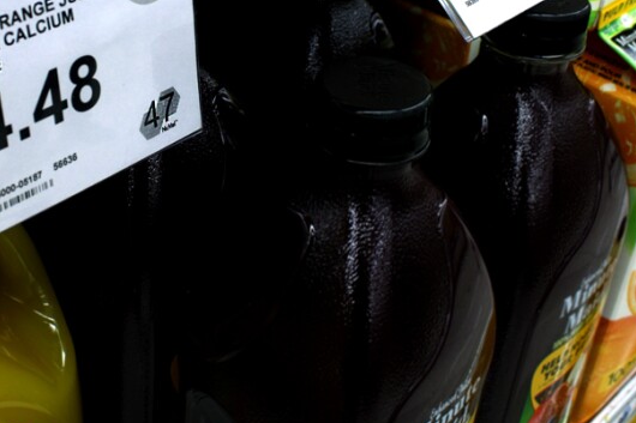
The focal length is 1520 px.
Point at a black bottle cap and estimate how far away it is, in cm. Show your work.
Position in the image: (372, 110)
Endpoints: (315, 94), (429, 125)
Size in pixels = √((429 - 315)² + (125 - 94)²) = 118 px
Physical size ≈ 4.3 cm
Depth = focal length × physical size / size in pixels = 1520 × 4.3 / 118 = 55.4 cm
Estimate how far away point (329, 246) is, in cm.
56.3
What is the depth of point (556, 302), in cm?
67.8
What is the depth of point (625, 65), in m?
0.73
